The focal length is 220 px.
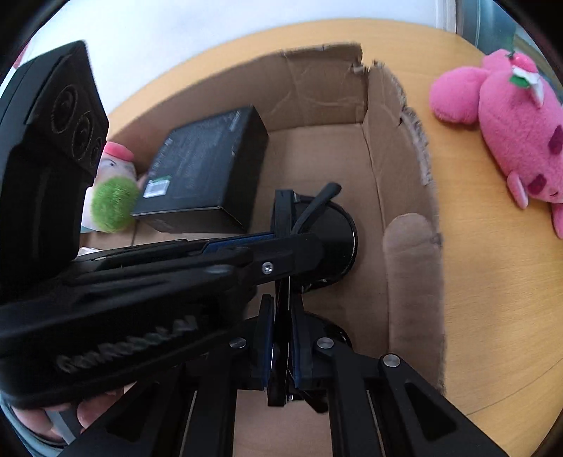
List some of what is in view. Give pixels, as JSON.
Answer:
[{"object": "pink plush", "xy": [510, 126]}, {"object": "tabletop", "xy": [492, 267]}]

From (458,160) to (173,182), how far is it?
0.690 feet

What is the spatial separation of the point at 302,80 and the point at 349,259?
0.123 m

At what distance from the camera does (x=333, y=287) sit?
0.117 meters

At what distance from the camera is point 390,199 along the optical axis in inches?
4.25

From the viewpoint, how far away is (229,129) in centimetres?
12.2

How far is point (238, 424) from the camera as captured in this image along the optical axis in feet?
0.344

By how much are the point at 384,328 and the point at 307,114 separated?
0.156 m

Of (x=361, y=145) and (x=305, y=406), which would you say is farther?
(x=361, y=145)

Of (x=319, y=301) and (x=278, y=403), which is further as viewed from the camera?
(x=319, y=301)

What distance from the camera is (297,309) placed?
0.094 meters

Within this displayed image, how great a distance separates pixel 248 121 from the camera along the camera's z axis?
12.7cm

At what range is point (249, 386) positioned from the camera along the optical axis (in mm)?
61

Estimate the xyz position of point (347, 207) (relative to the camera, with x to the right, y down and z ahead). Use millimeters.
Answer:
(41, -23, 128)

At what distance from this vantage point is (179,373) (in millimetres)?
56

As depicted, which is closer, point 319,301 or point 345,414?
point 345,414

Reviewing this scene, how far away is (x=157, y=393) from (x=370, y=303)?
0.108m

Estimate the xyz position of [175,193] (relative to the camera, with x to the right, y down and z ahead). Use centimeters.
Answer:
(-6.3, -3.0, 11.5)
